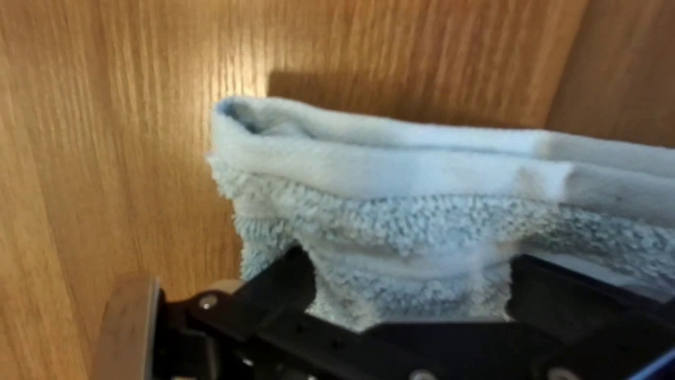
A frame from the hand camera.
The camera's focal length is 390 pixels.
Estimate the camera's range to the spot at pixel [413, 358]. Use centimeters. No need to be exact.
Somewhere near 8 cm.
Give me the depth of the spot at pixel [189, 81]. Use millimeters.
It's 126 mm away.
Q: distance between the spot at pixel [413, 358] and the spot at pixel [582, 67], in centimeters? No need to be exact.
About 9 cm apart.
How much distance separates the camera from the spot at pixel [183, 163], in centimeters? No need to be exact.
14 cm.
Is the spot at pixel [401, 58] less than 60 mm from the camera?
nope
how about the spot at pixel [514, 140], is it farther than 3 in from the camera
yep
